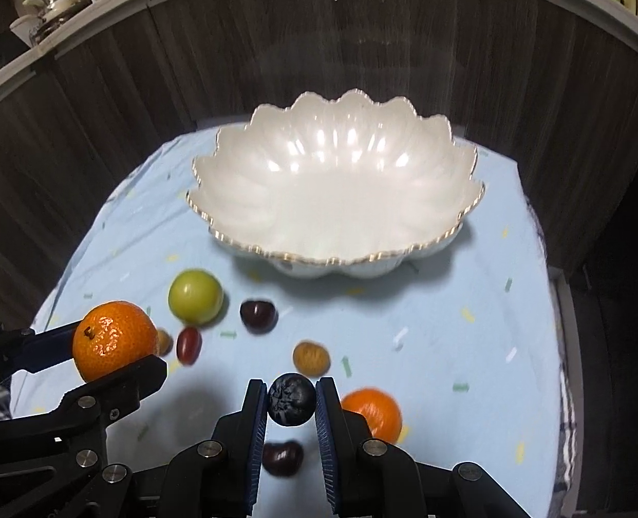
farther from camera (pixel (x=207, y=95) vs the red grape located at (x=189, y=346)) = pixel (x=207, y=95)
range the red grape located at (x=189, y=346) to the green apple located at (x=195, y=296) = 0.042 m
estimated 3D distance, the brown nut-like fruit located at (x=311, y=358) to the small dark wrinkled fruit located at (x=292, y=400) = 0.110 m
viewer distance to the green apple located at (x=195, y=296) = 0.240 m
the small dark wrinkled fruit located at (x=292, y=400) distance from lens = 0.108 m
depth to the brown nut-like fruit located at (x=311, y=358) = 0.217 m
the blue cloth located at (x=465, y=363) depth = 0.219 m
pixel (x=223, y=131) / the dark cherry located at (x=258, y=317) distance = 0.232 m
